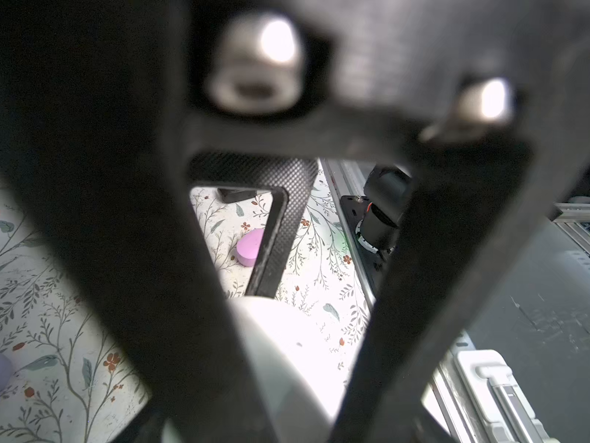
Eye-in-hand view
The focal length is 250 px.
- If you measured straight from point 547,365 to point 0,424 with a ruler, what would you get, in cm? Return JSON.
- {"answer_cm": 62.9}
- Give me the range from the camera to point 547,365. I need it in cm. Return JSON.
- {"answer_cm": 36.1}
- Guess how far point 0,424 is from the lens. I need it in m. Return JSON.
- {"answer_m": 0.209}
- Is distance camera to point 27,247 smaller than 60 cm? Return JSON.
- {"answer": true}
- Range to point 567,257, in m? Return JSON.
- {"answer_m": 0.525}
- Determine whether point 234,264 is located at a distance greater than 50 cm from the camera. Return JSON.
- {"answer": false}
